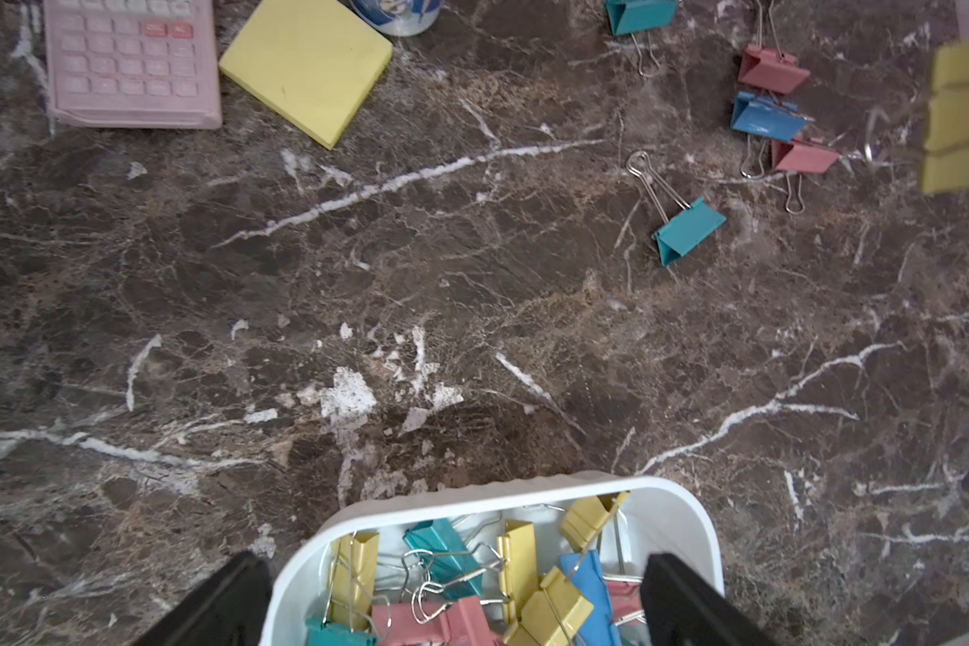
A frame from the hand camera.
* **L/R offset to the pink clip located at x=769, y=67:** right: 0.256 m
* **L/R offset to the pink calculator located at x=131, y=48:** left: 0.177 m
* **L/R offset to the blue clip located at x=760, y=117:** right: 0.243 m
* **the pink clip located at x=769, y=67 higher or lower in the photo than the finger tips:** higher
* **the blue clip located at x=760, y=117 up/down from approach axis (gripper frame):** up: 0.099 m
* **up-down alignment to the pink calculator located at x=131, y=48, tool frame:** up: 0.128 m
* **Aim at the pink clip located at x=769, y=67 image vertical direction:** up
